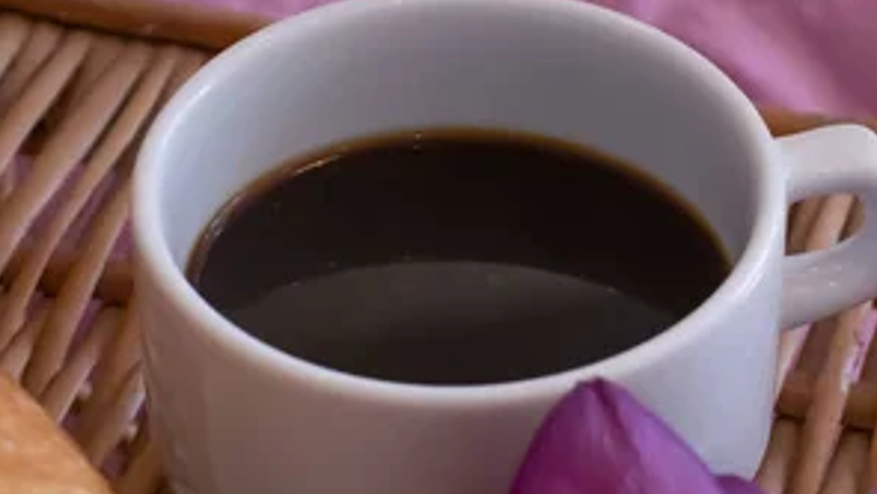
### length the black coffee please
0.071 m

